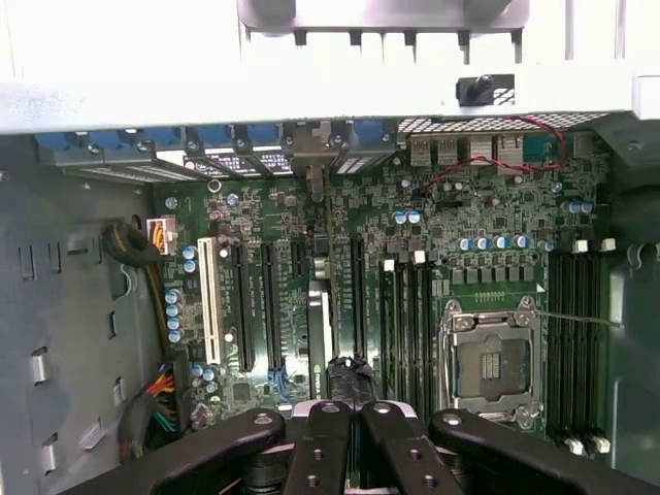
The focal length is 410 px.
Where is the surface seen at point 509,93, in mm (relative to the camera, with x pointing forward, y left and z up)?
(133, -60, 52)

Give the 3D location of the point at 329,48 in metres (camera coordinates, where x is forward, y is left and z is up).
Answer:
(0.291, 0.000, 0.147)

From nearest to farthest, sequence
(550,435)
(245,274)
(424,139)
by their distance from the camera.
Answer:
(424,139)
(245,274)
(550,435)

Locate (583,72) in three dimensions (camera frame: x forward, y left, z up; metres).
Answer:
(0.133, -0.084, 0.059)

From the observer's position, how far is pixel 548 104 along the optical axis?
0.13 m

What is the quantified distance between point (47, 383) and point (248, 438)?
128 millimetres

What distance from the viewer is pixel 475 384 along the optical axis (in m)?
0.30

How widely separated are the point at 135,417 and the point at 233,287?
0.321 feet

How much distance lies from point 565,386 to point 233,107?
0.999 ft

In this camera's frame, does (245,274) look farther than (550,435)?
No

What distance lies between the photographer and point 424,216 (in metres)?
0.28

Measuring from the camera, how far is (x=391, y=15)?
0.949 ft

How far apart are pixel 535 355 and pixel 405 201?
15.0 cm

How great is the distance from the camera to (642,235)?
0.873 ft

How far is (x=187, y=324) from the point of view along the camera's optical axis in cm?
28.4

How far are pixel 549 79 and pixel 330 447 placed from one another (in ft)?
0.43

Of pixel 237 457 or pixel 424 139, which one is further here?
pixel 424 139

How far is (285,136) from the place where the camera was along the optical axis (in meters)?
0.17

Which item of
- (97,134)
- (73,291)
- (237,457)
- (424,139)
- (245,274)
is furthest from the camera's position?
(245,274)

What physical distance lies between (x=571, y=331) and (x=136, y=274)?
0.30 meters

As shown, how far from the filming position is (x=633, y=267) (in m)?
0.28

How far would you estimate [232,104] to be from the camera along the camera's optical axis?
0.422ft

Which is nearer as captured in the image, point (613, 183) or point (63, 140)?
point (63, 140)
